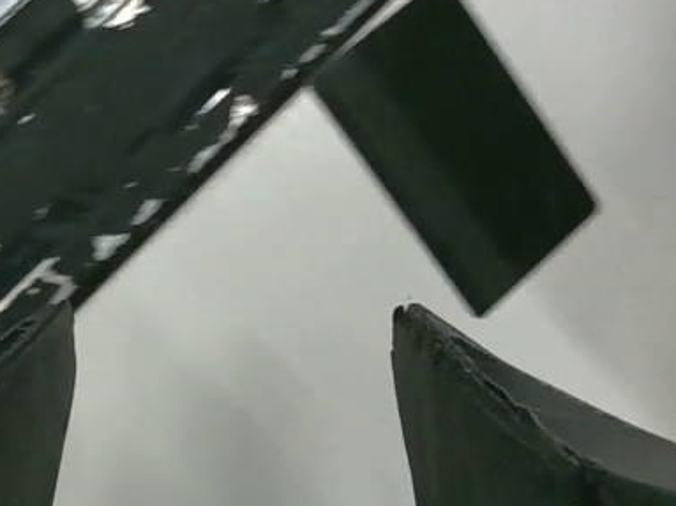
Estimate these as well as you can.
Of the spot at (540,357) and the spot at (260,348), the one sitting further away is the spot at (540,357).
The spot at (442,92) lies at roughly 22.1 centimeters from the camera.
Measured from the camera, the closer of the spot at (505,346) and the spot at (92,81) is the spot at (92,81).
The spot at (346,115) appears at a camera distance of 21.1 centimeters.
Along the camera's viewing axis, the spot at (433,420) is 11.9 centimeters out.
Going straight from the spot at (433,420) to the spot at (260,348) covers 9.2 centimeters.
